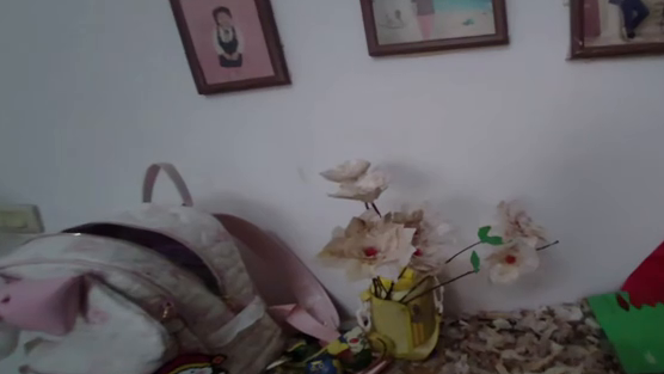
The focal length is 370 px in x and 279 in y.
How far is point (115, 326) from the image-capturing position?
47.4cm

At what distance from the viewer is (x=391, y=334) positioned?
1.753 ft

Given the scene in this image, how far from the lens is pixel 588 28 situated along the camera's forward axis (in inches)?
15.79

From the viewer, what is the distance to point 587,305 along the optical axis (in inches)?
19.10

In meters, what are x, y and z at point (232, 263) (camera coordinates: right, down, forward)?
(-0.118, 0.133, 0.580)

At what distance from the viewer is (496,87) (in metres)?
0.480

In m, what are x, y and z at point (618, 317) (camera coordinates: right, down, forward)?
(0.389, 0.251, 0.437)

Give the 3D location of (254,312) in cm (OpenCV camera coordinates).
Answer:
(-9.3, 22.8, 59.4)

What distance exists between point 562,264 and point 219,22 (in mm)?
723

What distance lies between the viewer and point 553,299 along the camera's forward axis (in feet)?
1.746

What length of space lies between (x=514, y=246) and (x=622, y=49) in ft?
1.240

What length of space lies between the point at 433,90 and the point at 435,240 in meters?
0.306

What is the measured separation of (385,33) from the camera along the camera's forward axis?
53.3 cm

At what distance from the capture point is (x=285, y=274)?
71.8cm

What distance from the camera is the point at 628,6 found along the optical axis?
0.371 meters

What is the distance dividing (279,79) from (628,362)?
70.8 centimetres

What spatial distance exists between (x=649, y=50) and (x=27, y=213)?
3.666 ft
